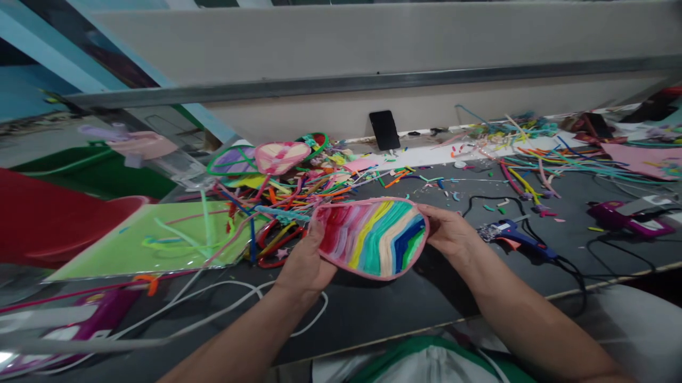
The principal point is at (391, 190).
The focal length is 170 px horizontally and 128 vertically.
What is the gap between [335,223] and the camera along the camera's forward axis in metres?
0.262

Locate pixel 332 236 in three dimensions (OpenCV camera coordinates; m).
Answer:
(-0.090, 0.093, 0.260)

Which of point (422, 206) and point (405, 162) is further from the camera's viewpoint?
point (405, 162)

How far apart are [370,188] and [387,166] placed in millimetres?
126

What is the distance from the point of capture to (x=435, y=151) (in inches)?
24.11

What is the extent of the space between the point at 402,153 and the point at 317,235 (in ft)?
1.562

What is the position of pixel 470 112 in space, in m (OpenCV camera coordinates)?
(0.284, -0.374, 0.607)

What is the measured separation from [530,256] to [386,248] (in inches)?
10.45

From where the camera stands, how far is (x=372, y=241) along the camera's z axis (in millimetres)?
275

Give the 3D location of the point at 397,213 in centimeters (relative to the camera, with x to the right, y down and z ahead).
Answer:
(1.0, 4.9, 27.8)

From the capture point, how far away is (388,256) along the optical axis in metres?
0.276

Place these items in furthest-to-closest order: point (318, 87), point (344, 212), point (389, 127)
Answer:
point (389, 127)
point (318, 87)
point (344, 212)

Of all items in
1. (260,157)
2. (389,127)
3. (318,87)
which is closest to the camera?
(318,87)

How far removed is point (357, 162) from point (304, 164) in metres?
0.171

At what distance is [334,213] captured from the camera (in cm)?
26.1

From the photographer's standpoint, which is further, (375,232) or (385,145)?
(385,145)

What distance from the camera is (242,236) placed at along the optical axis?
0.363 meters

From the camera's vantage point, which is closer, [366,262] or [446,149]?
[366,262]

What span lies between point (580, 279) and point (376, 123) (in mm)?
678

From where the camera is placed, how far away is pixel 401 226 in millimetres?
281

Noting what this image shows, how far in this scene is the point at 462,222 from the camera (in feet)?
0.830

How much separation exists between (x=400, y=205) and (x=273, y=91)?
1.527 ft

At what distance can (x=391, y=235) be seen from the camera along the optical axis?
282 mm
